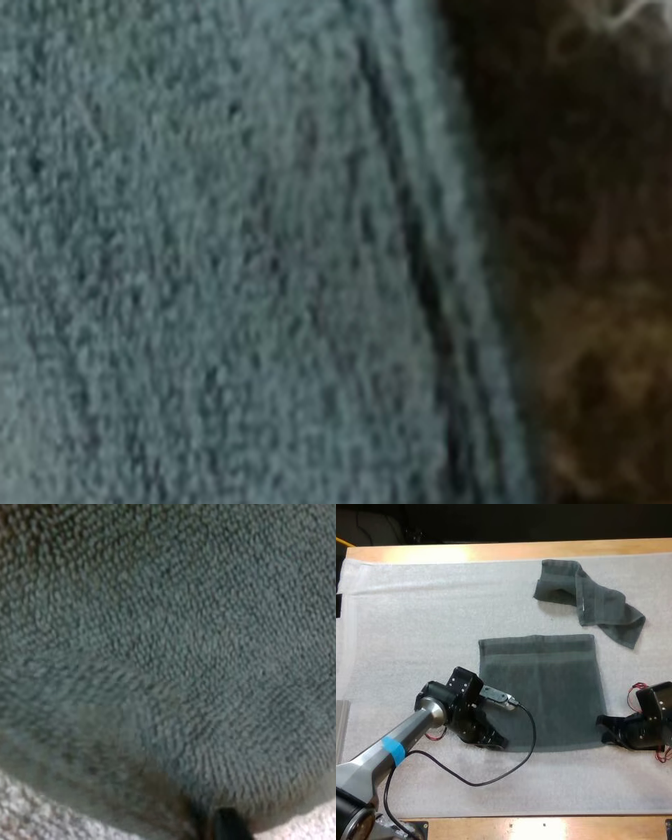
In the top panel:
measured depth of the spot at pixel (585, 299): 130 mm
est. distance the spot at pixel (574, 9) to the spot at pixel (557, 109): 9 mm
range to the spot at pixel (574, 9): 121 mm
